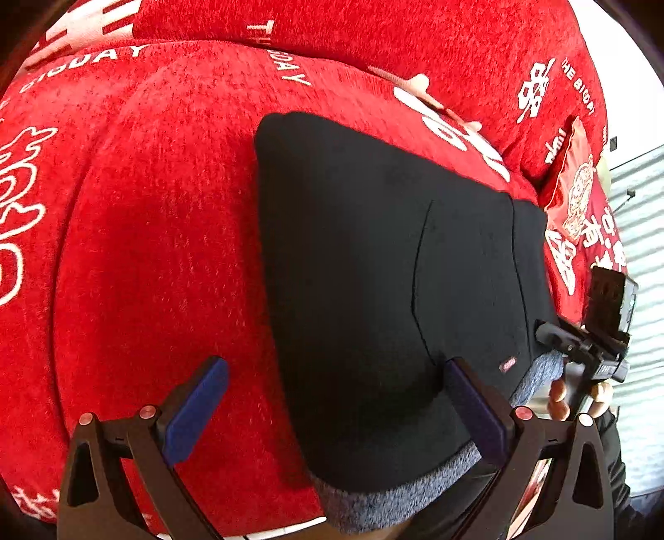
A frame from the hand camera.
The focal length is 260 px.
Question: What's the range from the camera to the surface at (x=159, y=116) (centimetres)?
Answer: Roughly 14 cm from the viewpoint.

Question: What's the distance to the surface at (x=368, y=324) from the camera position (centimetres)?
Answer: Around 9 cm.

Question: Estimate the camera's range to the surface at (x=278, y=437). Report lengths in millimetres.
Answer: That's 114 mm.

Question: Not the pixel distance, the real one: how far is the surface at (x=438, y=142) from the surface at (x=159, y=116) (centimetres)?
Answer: About 34 cm, straight-line.

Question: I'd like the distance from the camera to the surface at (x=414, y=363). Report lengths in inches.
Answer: I'd say 4 in.

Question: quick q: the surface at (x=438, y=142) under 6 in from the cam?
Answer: Nope

